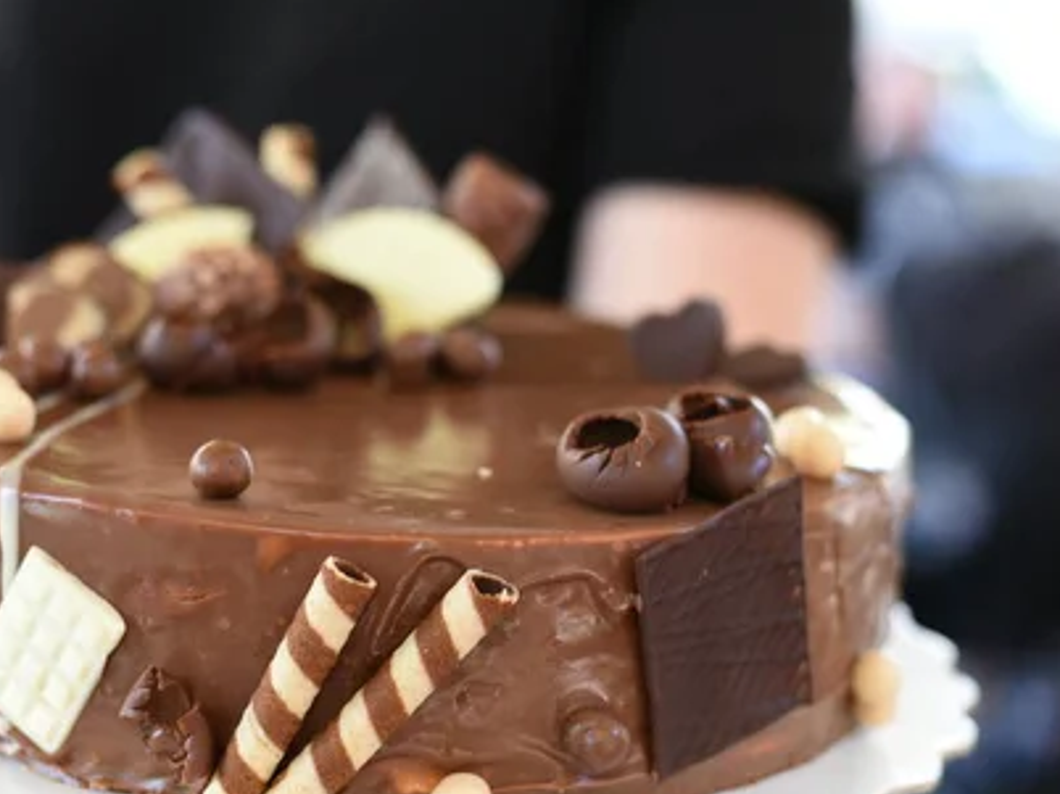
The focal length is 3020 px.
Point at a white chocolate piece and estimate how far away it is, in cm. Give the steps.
Location: (46, 650)
Endpoints: (27, 737), (61, 568)
Apparent size = √((61 - 27)² + (737 - 568)²) = 172 px
Real size ≈ 3.9 cm
Distance from the camera = focal length × real size / apparent size = 3020 × 3.9 / 172 = 68.5 cm
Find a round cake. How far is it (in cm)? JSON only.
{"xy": [354, 539], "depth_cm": 65.7}
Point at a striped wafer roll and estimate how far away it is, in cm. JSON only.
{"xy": [388, 700], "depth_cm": 65.3}
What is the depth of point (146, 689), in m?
0.667
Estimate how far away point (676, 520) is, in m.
0.682
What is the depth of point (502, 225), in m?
0.812
